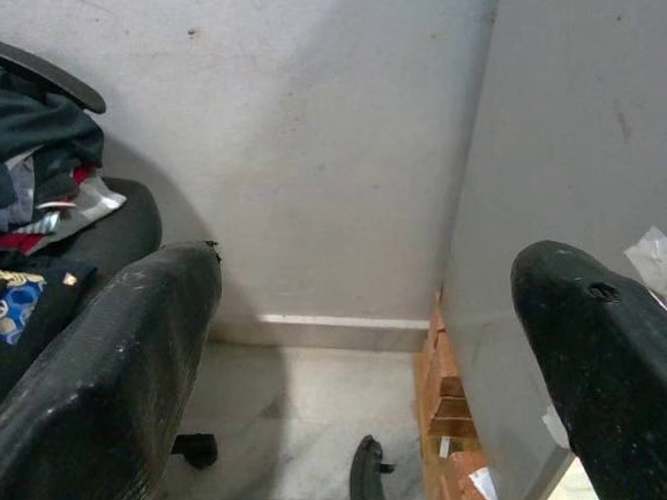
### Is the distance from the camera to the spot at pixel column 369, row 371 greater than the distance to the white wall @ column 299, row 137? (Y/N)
Y

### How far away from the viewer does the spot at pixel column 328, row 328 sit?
96.5 centimetres

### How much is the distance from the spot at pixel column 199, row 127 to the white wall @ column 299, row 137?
15.5 centimetres

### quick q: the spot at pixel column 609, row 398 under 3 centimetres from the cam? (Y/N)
N

